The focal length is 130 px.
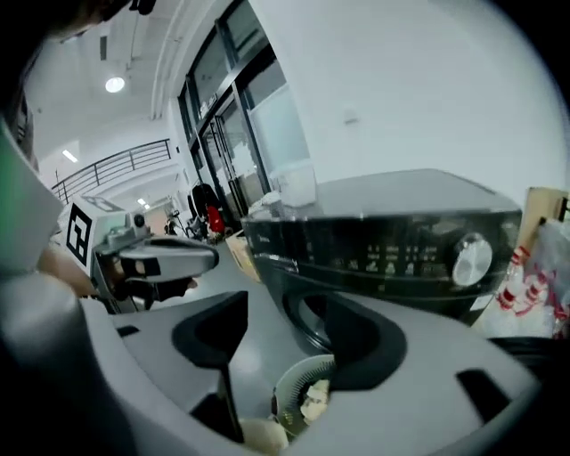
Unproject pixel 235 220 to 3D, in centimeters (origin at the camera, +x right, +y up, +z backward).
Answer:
(-115.2, 11.8, -302.7)

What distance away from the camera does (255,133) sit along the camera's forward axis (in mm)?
1642

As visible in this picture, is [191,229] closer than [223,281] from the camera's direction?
No

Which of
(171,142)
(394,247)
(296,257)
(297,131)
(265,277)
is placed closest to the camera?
(394,247)

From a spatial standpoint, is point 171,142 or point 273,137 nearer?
point 273,137

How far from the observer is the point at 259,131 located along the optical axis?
62.54 inches

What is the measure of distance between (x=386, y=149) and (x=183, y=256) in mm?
1080

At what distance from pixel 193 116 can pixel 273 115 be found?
8.780ft

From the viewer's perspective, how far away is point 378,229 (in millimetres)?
137

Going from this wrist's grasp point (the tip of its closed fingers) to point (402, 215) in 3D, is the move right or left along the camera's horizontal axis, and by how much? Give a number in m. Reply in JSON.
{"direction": "right", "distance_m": 0.151}

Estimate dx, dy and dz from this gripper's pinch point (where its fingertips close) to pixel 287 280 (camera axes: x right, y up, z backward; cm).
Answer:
(1.3, -9.5, -23.6)

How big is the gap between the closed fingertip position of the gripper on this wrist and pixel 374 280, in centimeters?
13.7

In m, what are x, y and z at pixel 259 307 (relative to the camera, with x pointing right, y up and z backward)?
(-0.212, -0.694, -1.018)

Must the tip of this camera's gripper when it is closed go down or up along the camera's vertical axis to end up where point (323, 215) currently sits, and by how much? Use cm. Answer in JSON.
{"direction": "up", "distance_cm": 6.7}

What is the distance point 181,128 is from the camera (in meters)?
2.75

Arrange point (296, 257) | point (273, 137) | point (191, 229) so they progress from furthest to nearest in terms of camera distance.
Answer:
point (191, 229)
point (273, 137)
point (296, 257)

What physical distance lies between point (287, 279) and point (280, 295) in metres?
0.12

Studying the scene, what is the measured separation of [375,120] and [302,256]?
99.0 centimetres

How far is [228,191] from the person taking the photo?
2693 mm

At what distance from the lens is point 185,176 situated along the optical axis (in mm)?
3284

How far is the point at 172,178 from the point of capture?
11.774 feet

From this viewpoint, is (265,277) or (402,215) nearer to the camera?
(402,215)

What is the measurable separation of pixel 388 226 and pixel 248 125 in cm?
210.1

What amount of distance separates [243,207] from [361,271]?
102.04 inches

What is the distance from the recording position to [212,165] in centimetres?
269.5

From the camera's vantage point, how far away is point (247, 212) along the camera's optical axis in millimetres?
2569

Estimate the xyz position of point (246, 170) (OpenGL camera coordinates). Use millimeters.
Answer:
(-629, 898, -2056)
